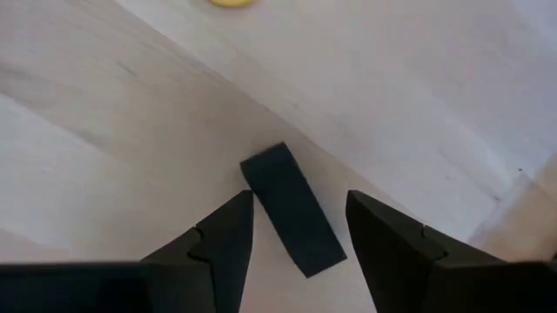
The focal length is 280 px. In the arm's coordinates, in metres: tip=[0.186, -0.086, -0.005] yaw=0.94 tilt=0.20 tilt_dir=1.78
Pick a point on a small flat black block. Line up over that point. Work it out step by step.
Small flat black block: pixel (291, 209)
Where the gripper would land: (302, 199)
Offset right in the image ~ -0.005 m
Offset up in the image ~ -0.004 m
Image right, in the arm's axes = (cos(yaw), sin(yaw)) = (cos(0.94), sin(0.94)) = (0.590, 0.808)
Image up, in the arm's axes = (-sin(yaw), cos(yaw)) = (-0.808, 0.590)
Move = offset right * image right + offset up * image up = -0.005 * (0.590, 0.808) + (-0.004) * (-0.808, 0.590) = (0.000, -0.006) m
Target = tip + move = (0.186, -0.086) + (0.000, -0.006) = (0.186, -0.092) m
Length of the move = sqrt(0.000**2 + (-0.006)**2) = 0.006 m
Already lined up (within 0.02 m)? 0.006 < 0.02, so yes
